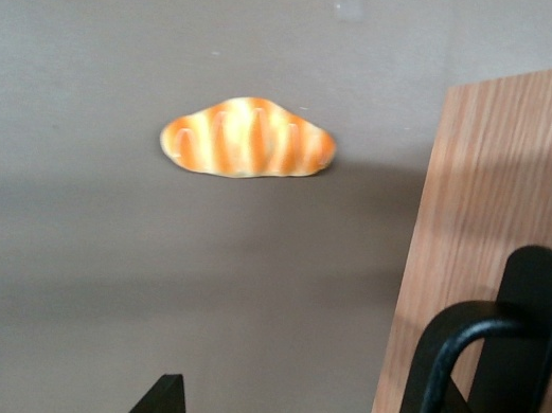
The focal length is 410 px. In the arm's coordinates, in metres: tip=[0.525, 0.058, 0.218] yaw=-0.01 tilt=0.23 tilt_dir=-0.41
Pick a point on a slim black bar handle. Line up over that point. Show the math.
Slim black bar handle: pixel (443, 377)
Spot straight below the gripper: (265, 227)
Error right in the image ≈ 0.038 m
Error up in the image ≈ 0.015 m (measured parallel to the ground, though from here the point appears below the landing spot)
Image right, in the arm's axes = (cos(yaw), sin(yaw)) = (cos(-0.01), sin(-0.01)) = (1.000, -0.010)
Image up, in the arm's axes = (-sin(yaw), cos(yaw)) = (0.010, 1.000)
Move = error right · image right + error up · image up = 0.038 · (1.000, -0.010) + 0.015 · (0.010, 1.000) = (0.038, 0.015) m
Goal = tip + move = (0.525, 0.058) + (0.038, 0.015) = (0.563, 0.073) m
Distance to move = √(0.038² + 0.015²) = 0.041 m
Lined up to begin with (within 0.02 m)? 0.041 ≥ 0.02, so no
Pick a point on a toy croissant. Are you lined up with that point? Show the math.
Toy croissant: pixel (248, 139)
Spot straight below the gripper: (265, 227)
Error right in the image ≈ -0.011 m
Error up in the image ≈ 0.080 m
Image right, in the arm's axes = (cos(yaw), sin(yaw)) = (cos(-0.01), sin(-0.01)) = (1.000, -0.010)
Image up, in the arm's axes = (-sin(yaw), cos(yaw)) = (0.010, 1.000)
Move = error right · image right + error up · image up = -0.011 · (1.000, -0.010) + 0.080 · (0.010, 1.000) = (-0.010, 0.080) m
Goal = tip + move = (0.525, 0.058) + (-0.010, 0.080) = (0.515, 0.138) m
Distance to move = √((-0.010)² + 0.080²) = 0.081 m
Lined up (within 0.02 m)? 0.081 ≥ 0.02, so no
